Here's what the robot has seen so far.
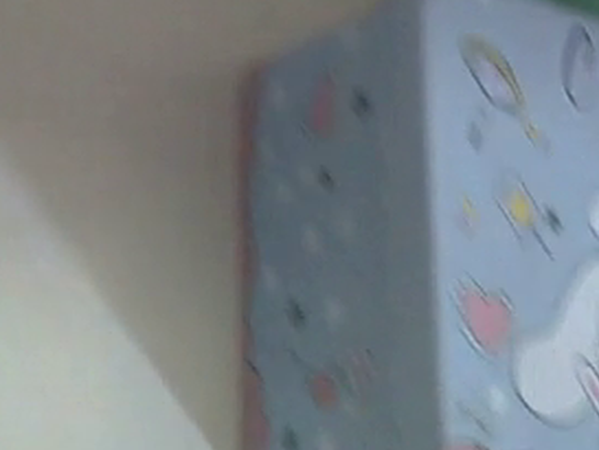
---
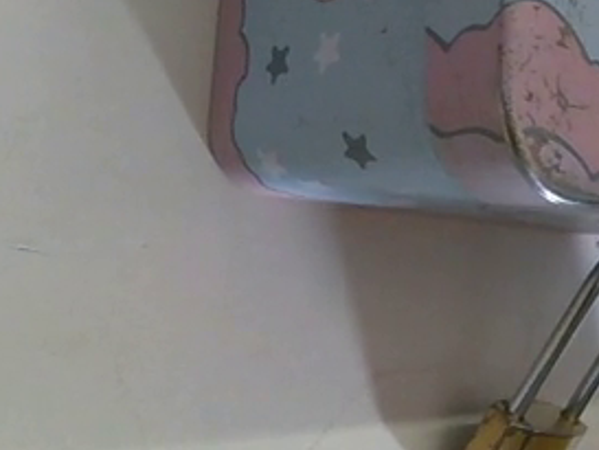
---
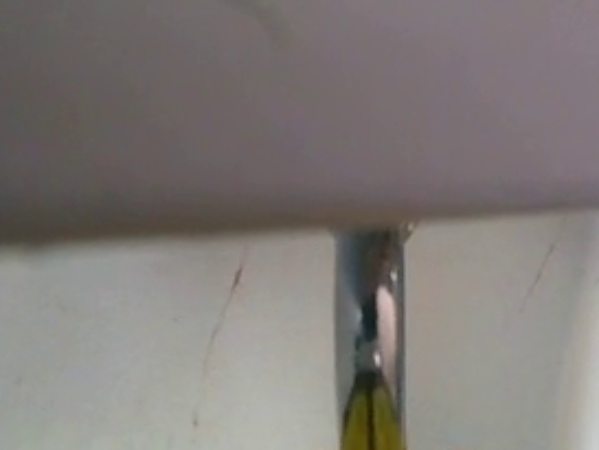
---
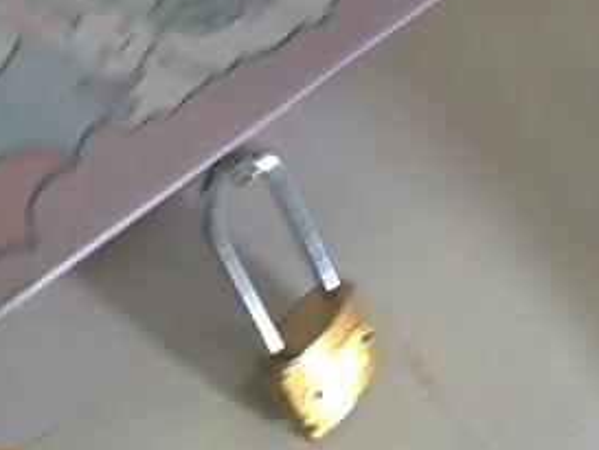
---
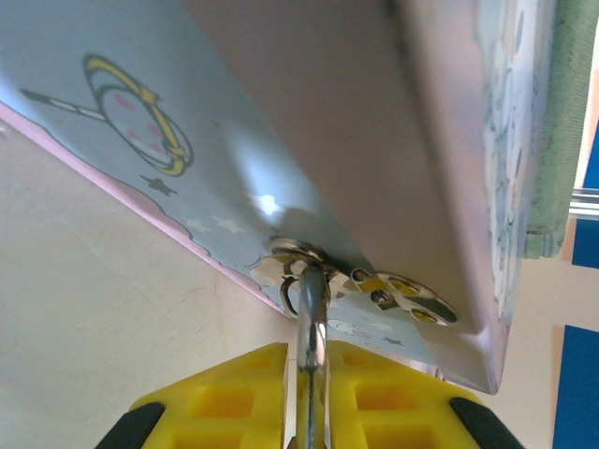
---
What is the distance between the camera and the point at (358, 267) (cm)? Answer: 7.9
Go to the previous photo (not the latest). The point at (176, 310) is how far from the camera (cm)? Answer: 20.8
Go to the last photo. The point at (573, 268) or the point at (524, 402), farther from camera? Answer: point at (573, 268)
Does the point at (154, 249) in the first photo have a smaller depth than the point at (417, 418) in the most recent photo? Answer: Nope.
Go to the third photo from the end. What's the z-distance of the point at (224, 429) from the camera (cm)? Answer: 14.5
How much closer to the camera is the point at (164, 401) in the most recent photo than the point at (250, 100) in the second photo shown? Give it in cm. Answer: 8.9
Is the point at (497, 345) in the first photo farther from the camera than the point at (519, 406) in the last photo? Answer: Nope.
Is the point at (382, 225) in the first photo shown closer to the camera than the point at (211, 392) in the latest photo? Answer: Nope.
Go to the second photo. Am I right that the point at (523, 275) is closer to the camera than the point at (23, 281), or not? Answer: Nope.
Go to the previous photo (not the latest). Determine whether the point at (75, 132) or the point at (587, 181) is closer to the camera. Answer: point at (75, 132)
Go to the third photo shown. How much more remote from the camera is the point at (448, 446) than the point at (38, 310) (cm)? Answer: 10.0
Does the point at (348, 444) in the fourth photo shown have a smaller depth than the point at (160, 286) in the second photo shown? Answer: Nope.
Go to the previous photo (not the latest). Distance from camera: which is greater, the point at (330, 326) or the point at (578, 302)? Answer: point at (578, 302)
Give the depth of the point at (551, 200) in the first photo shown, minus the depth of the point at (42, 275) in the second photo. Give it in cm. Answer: 5.6
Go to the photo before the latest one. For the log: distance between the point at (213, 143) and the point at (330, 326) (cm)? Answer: 7.5
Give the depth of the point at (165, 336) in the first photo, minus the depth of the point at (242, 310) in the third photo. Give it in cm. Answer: 7.6
